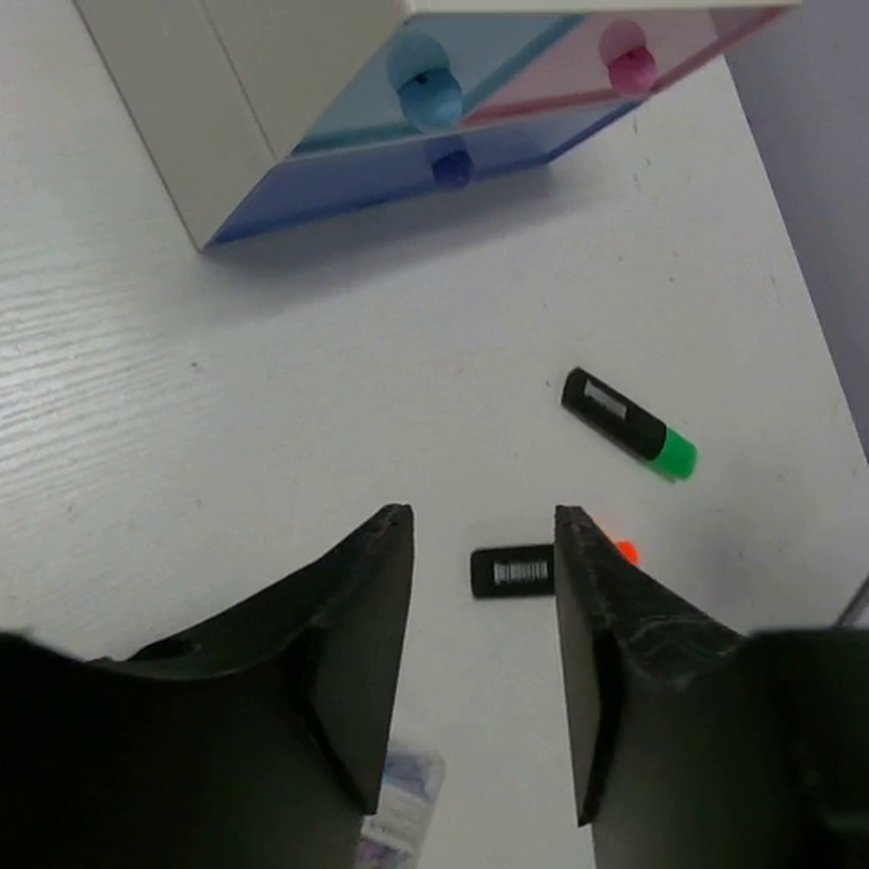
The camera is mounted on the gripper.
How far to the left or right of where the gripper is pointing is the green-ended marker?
right: 6.9 centimeters
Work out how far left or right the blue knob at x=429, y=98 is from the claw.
left: 1.8 centimeters
